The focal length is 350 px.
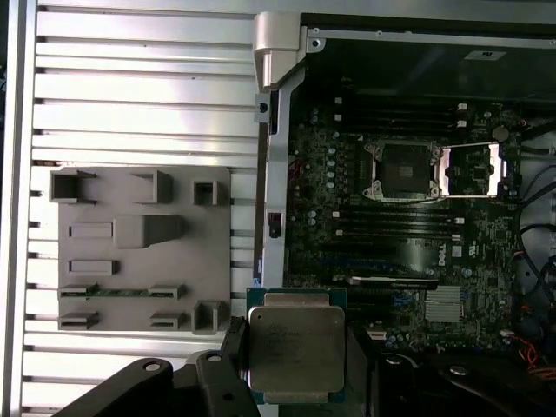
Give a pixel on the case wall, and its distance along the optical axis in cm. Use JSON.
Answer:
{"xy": [276, 174], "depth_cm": 26.9}

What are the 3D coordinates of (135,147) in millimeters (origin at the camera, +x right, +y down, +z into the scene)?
(-180, -87, 440)

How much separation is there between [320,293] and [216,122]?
0.330 meters

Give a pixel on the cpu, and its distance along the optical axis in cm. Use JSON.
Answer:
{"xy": [294, 353], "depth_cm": 15.2}

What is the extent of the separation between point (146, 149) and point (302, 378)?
0.373m

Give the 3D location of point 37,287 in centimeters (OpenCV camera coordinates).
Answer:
(-31.1, 9.4, 44.3)

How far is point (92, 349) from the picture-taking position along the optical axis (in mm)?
441

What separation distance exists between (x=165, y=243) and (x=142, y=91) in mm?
198

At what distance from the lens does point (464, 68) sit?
335 mm

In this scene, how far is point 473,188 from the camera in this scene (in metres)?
0.421

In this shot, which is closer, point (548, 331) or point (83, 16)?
point (548, 331)

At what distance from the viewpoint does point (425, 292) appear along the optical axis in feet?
1.366

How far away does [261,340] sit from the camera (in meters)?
0.151

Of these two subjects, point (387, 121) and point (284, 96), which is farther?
point (387, 121)

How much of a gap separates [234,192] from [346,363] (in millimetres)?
314

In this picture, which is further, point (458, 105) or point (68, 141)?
point (68, 141)

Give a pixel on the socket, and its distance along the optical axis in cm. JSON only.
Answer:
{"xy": [405, 168], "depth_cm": 41.8}

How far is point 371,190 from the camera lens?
1.367 ft

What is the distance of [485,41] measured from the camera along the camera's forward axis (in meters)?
0.271

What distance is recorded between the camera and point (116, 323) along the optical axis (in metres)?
0.434
